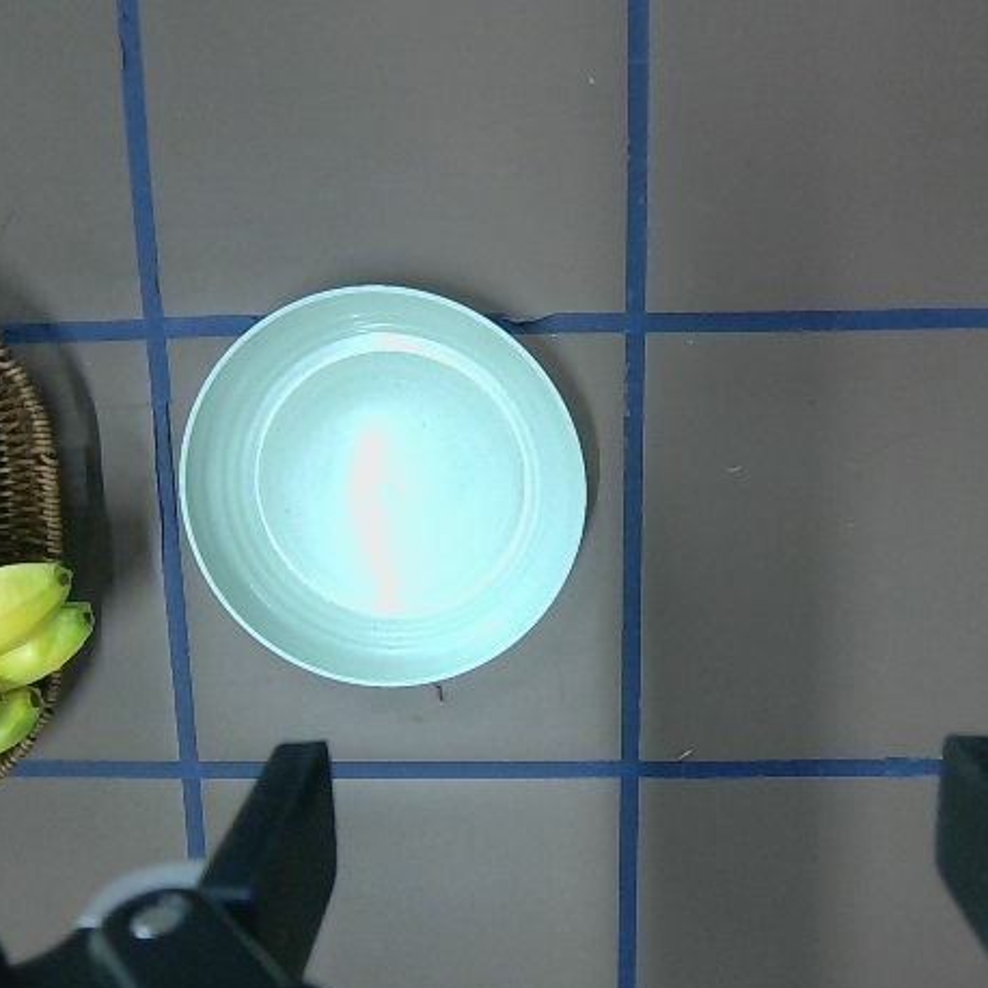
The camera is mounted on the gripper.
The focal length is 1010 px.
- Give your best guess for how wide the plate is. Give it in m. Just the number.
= 0.197
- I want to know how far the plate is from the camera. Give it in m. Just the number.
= 0.507
